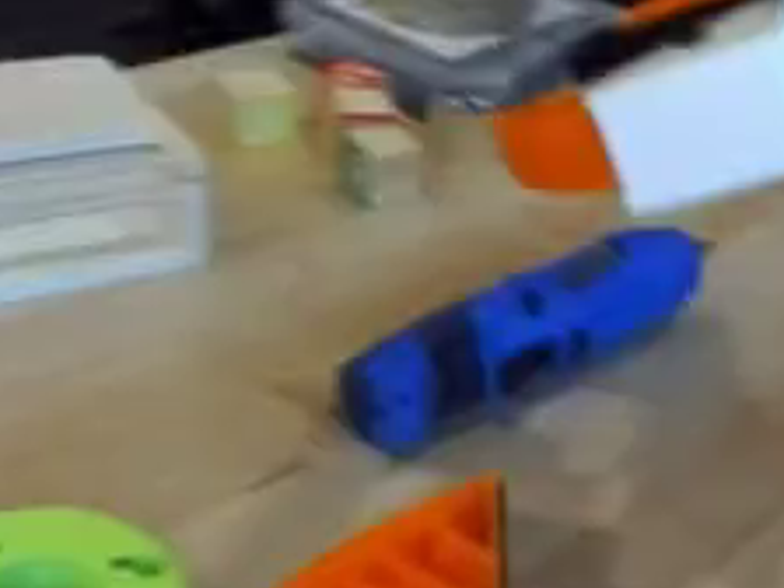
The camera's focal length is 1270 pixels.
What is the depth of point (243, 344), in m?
0.533
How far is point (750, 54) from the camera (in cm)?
30.0
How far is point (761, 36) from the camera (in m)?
0.302
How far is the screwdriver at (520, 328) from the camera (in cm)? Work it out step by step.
Actual size ~ 5.0 cm
Opposite edges: (497, 282), (550, 389)
Size in pixels = sqrt((550 - 497)**2 + (389 - 282)**2) = 119 px
Distance from the camera = focal length * actual size / size in pixels = 1270 * 5.0 / 119 = 53.4 cm
